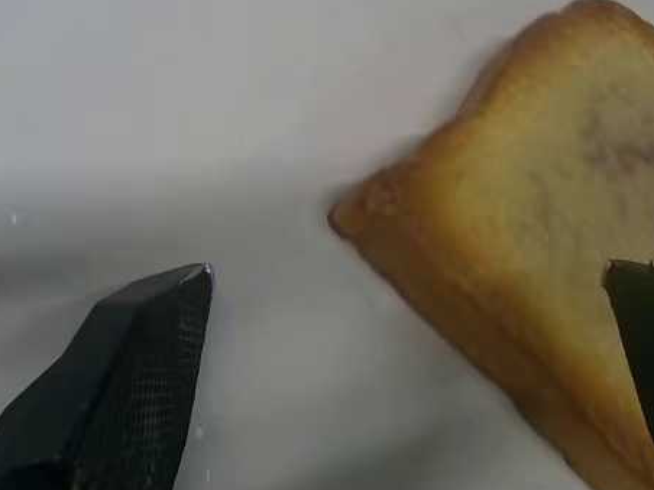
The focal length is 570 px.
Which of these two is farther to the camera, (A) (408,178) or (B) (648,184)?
(B) (648,184)

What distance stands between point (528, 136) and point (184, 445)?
0.091 m

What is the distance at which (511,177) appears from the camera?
0.376 ft

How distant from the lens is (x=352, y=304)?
11.5 centimetres

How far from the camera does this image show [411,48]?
144 mm

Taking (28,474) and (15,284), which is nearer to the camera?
(28,474)

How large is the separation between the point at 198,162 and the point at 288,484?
6.1cm

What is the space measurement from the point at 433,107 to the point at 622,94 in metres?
0.051

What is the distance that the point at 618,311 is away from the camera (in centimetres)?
9.3

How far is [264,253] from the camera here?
0.364ft

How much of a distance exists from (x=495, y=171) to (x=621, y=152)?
4.4 cm

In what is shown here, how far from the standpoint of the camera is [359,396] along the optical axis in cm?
11.0

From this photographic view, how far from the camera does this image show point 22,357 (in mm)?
90

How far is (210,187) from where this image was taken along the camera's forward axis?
11.1cm

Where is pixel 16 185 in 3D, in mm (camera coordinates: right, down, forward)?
(-52, -10, 98)

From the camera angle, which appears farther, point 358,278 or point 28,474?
point 358,278

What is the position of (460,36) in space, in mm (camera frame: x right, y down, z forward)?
(37, -57, 153)

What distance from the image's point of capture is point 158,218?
0.105m

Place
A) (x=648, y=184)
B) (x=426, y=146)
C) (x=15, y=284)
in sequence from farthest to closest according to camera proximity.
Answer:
(x=648, y=184) > (x=426, y=146) > (x=15, y=284)

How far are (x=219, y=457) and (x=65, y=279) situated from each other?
3.9 cm

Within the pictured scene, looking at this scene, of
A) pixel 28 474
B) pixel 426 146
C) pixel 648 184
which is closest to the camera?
pixel 28 474

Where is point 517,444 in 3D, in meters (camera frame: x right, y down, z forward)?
(0.041, 0.043, 0.122)

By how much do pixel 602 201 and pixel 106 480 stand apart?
112 millimetres
